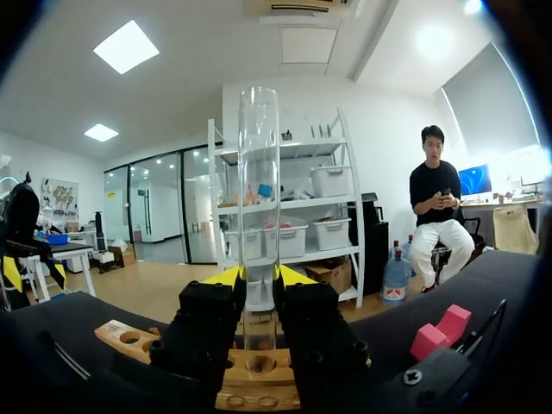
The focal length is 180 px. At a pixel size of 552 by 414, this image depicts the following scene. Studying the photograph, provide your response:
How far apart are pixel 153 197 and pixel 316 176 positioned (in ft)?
11.961

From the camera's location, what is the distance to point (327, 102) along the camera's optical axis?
5.993 feet

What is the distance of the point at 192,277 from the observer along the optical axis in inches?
97.77

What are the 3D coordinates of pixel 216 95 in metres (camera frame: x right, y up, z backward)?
(-0.694, 1.533, -2.272)

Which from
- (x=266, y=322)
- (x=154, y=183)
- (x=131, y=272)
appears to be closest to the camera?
(x=266, y=322)

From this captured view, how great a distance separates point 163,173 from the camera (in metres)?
3.528

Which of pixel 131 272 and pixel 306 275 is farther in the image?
pixel 131 272

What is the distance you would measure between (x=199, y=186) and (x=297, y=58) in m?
2.693

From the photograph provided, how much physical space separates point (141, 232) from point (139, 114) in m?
2.721

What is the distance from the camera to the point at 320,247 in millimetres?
1342

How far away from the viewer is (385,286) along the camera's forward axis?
3.901 ft

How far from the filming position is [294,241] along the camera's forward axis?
1.272m

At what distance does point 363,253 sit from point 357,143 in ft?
3.899

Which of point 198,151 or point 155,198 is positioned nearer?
point 198,151

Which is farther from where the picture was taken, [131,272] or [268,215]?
[131,272]

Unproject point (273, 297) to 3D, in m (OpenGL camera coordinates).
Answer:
(0.005, -0.056, -0.094)

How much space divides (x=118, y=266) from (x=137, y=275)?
0.764 meters

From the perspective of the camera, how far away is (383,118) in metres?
1.722

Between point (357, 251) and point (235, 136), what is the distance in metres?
1.674

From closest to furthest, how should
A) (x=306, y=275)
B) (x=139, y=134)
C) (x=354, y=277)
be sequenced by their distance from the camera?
1. (x=306, y=275)
2. (x=354, y=277)
3. (x=139, y=134)

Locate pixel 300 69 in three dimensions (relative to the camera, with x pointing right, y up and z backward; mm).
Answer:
(434, 1590, -1759)

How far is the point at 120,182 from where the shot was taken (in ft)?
11.479

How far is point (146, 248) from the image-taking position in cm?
356.3
